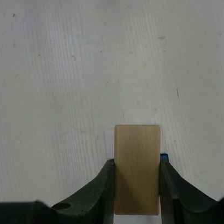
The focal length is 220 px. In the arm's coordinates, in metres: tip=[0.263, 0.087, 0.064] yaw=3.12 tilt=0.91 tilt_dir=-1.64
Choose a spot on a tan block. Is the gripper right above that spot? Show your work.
Tan block: at (137, 164)
Where the gripper would land: (140, 160)
Offset right in the picture: about -0.002 m
Offset up in the picture: about -0.001 m
Picture right, in the arm's axes = (cos(yaw), sin(yaw)) = (cos(3.12), sin(3.12)) = (-1.000, 0.022)
Picture up, in the arm's axes = (-sin(yaw), cos(yaw)) = (-0.022, -1.000)
Move = offset right * picture right + offset up * picture up = -0.002 * (-1.000, 0.022) + (-0.001) * (-0.022, -1.000) = (0.002, 0.001) m
New position = tip + move = (0.263, 0.087) + (0.002, 0.001) = (0.265, 0.088) m
Length of the move = sqrt(0.002^2 + 0.001^2) = 0.002 m
Lined up (within 0.02 m)? 0.002 < 0.02, so yes
